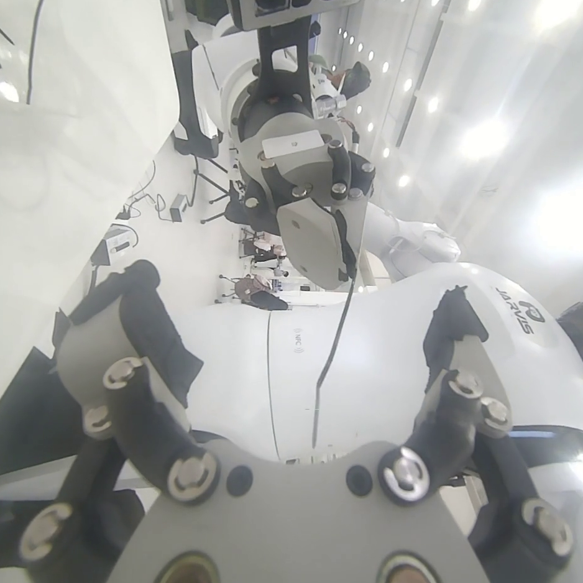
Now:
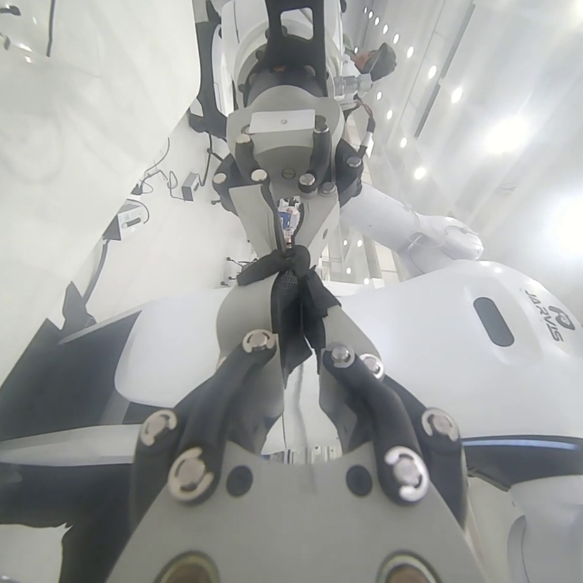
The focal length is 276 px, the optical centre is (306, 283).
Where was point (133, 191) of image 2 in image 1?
[120, 215]
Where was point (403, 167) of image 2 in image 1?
[387, 176]
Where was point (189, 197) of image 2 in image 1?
[178, 218]
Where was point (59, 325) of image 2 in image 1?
[48, 354]
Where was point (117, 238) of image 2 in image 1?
[107, 263]
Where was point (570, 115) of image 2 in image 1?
[541, 118]
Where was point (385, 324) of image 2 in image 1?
[368, 330]
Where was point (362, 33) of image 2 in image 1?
[338, 53]
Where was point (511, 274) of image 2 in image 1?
[483, 273]
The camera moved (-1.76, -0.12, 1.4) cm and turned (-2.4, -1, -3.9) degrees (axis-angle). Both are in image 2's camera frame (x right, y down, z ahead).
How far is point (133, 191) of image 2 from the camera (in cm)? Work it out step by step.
In image 1: (120, 215)
Lens distortion: small
Without the rotation = (120, 215) rotated by (2.4, 1, 3.9) degrees = (130, 191)
Disparity in x = 130 - 133 = -3 px, too small to triangulate
Depth ≈ 152.2 cm
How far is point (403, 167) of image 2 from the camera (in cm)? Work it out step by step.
In image 1: (387, 176)
Lens distortion: small
Without the rotation = (387, 176) rotated by (2.4, 1, 3.9) degrees = (401, 168)
Disparity in x = 401 - 403 = -2 px, too small to triangulate
Depth ≈ 533.0 cm
